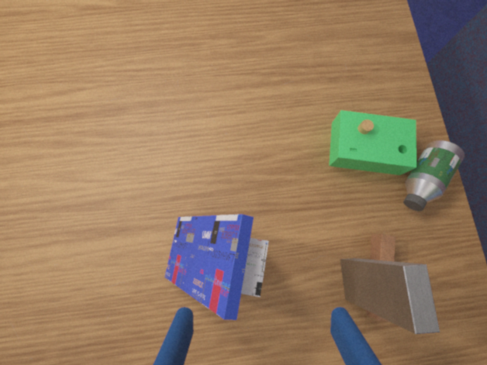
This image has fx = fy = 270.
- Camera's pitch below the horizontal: 76 degrees
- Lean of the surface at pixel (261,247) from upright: 90 degrees
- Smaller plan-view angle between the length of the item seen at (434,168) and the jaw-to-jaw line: 54 degrees
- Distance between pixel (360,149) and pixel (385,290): 22 cm
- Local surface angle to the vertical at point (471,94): 0 degrees
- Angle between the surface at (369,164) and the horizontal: 88 degrees
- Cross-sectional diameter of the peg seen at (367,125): 2 cm
